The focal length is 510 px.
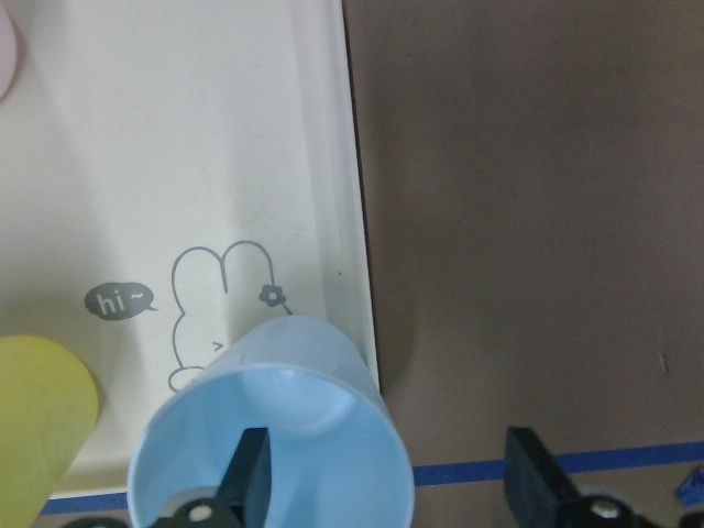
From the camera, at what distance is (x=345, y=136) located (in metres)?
0.20

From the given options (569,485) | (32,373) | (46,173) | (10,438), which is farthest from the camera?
(46,173)

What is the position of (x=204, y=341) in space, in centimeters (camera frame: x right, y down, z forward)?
(-6.4, 3.2, 21.7)

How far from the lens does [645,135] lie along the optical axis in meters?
0.21

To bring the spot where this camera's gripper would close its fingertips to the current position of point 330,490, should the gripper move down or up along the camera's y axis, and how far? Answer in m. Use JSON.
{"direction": "down", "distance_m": 0.024}

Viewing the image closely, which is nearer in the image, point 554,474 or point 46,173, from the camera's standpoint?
point 554,474

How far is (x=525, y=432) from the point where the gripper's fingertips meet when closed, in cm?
4.0

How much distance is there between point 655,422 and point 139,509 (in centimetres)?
21.6

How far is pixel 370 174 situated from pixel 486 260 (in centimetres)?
6.1

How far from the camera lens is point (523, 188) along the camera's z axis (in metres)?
0.21

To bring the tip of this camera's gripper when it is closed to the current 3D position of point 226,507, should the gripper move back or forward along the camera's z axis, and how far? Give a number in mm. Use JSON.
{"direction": "back", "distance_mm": 51}

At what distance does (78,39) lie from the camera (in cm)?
19.2

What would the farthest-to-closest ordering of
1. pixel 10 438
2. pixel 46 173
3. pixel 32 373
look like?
pixel 46 173 > pixel 32 373 > pixel 10 438

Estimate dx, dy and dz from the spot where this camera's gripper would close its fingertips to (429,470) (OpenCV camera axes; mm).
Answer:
(22, 36, 73)

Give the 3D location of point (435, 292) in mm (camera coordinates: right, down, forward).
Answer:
(34, 11, 217)

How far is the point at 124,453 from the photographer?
0.23 metres

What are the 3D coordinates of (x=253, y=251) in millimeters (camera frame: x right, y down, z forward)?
(-42, -6, 210)

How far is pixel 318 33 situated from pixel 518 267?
0.405 feet

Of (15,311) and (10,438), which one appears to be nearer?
(10,438)

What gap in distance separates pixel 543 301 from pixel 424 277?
5.3 cm

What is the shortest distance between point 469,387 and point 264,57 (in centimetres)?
16.1

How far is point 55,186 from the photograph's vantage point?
0.665ft

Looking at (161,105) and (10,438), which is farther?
(161,105)

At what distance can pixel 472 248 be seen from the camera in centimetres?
21.4

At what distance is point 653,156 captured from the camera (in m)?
0.21

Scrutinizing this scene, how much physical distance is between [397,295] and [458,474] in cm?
8.9

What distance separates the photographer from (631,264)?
0.22 metres
